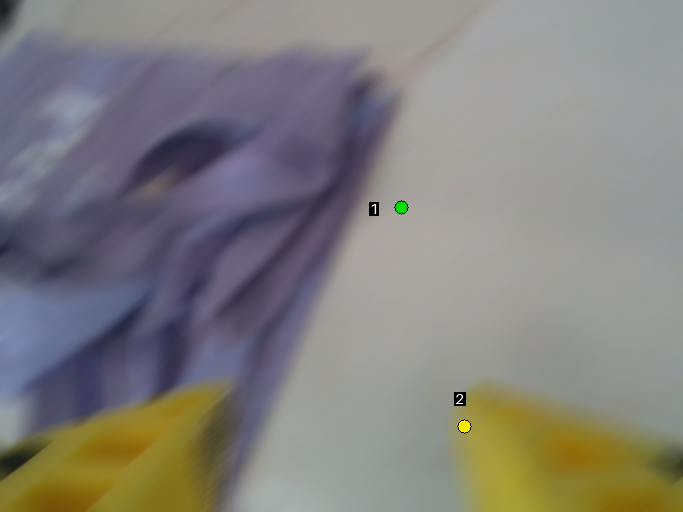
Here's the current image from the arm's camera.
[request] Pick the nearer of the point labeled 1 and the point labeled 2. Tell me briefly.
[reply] The point labeled 2 is closer to the camera.
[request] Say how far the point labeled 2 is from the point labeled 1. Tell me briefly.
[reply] The distance is about 10.8 centimetres.
